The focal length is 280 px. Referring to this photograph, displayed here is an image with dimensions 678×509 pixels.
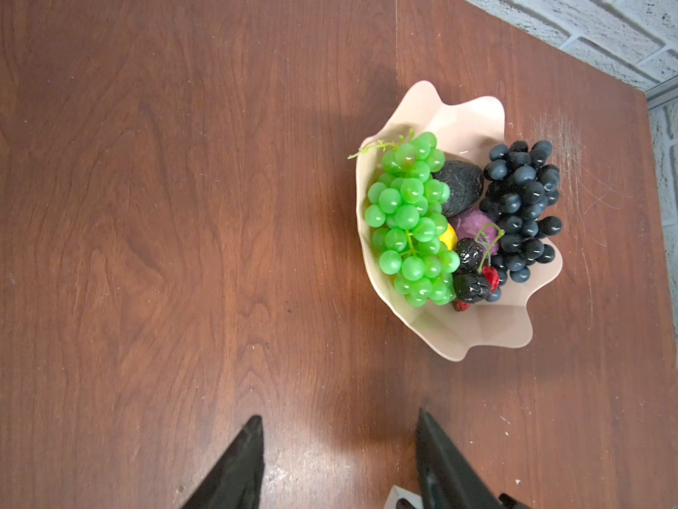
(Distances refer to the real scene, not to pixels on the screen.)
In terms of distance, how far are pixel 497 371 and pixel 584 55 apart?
21.25 inches

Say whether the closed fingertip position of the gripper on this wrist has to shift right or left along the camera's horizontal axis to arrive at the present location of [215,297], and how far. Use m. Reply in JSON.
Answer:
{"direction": "left", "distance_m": 0.104}

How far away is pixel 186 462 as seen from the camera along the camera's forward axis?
0.220m

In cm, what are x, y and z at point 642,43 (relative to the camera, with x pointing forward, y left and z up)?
(47.8, -50.8, 33.0)

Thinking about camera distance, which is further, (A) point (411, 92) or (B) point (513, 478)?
(B) point (513, 478)

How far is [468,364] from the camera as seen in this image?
0.328m

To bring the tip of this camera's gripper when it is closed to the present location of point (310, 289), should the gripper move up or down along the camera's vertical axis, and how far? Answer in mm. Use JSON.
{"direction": "up", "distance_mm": 22}

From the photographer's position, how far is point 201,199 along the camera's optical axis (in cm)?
24.6

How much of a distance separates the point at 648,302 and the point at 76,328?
78.9 centimetres

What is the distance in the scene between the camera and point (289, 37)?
0.964 feet

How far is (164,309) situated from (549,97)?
0.583m

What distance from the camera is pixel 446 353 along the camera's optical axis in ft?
0.782

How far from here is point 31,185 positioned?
0.207 m

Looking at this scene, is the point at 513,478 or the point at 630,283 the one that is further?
the point at 630,283

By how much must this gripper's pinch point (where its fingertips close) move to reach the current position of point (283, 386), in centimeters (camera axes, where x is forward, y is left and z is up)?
(15.9, 4.9, -5.7)

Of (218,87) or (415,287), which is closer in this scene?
(415,287)

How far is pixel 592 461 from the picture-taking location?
39.0 centimetres

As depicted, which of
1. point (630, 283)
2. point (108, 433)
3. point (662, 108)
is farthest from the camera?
point (662, 108)

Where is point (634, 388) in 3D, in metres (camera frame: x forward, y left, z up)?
(0.447, -0.478, -0.202)

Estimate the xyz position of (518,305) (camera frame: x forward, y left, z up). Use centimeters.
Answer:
(30.1, -19.2, -5.2)

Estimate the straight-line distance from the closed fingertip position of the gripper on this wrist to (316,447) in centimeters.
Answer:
19.7

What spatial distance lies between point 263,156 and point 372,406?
0.817 ft

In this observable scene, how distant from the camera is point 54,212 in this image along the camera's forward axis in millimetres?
210

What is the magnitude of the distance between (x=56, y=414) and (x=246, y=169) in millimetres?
218

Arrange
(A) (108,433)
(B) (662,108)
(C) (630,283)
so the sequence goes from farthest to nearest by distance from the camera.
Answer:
(B) (662,108) > (C) (630,283) > (A) (108,433)

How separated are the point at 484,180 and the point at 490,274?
10.1 centimetres

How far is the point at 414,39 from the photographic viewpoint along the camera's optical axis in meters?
0.356
